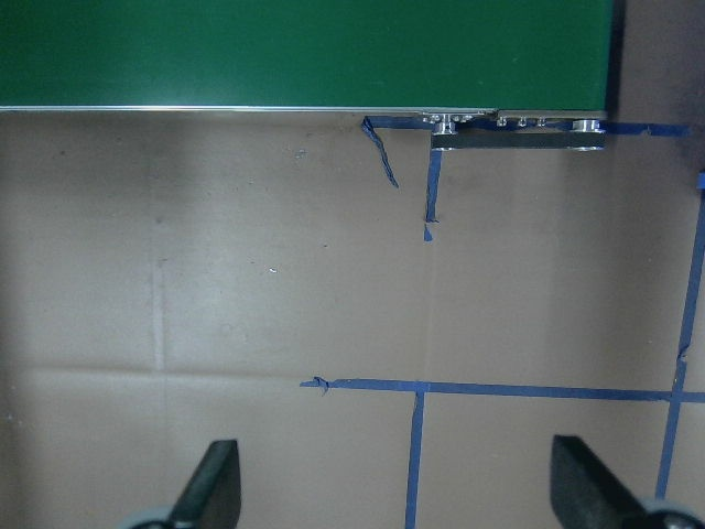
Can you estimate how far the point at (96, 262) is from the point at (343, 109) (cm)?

27.4 centimetres

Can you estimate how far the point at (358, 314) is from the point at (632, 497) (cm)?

36.6 centimetres

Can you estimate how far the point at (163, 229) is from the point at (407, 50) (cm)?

26.3 centimetres

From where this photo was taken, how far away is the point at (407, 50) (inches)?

14.4 inches

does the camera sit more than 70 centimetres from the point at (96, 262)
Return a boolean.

False

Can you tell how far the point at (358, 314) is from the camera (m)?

0.474 metres

